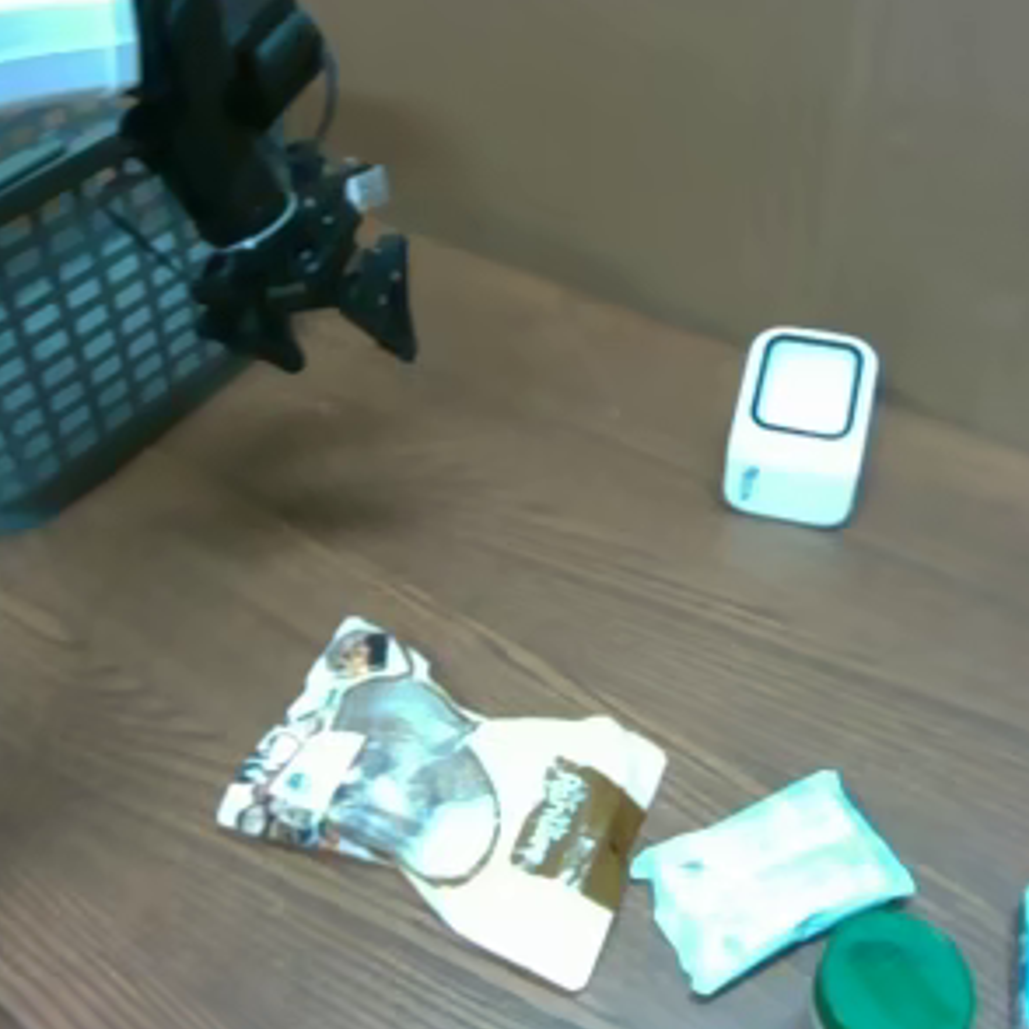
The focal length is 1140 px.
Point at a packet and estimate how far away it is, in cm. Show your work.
Location: (495, 803)
Endpoints: (291, 711), (626, 872)
Apparent span = √((626 − 291)² + (872 − 711)²) = 372 px
Actual span ≈ 21.7 cm
Depth = focal length × actual span / apparent span = 1140 × 21.7 / 372 = 66.5 cm
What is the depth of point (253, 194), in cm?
64.2
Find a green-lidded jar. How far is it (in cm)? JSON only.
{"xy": [894, 995], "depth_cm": 48.7}
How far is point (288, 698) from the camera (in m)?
0.728
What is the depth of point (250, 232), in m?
0.653
